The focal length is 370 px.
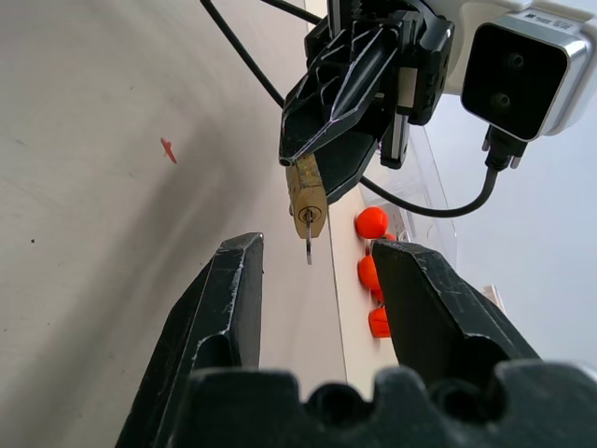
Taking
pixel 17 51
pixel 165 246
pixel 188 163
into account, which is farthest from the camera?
pixel 188 163

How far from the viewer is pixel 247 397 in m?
0.053

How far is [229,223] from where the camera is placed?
23.3 centimetres

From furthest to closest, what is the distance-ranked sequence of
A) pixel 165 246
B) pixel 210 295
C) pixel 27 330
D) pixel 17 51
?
pixel 165 246, pixel 17 51, pixel 27 330, pixel 210 295

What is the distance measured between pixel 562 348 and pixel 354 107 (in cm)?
62.1

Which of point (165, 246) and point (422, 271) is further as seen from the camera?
point (165, 246)

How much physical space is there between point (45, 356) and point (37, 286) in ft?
0.079

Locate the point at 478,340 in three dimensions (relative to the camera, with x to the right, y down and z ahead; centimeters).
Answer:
(3.1, 2.0, 6.2)

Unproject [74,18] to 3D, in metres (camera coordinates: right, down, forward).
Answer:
(-0.105, -0.096, 0.170)

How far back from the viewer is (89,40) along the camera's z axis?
0.571ft

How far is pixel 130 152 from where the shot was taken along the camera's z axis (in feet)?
0.586

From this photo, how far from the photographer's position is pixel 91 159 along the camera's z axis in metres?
0.159

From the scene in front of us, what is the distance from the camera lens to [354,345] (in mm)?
356

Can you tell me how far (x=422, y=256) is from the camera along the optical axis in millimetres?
80

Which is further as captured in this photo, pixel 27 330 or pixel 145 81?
pixel 145 81

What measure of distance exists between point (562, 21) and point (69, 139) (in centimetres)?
20.0

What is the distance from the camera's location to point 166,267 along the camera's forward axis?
180 millimetres

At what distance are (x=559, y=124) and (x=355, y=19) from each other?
3.75 inches

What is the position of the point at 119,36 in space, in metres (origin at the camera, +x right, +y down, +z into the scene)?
(-0.094, -0.099, 0.193)

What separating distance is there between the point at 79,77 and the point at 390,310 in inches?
6.51

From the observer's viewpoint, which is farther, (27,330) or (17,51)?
(17,51)

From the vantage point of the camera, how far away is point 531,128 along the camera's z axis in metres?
0.150
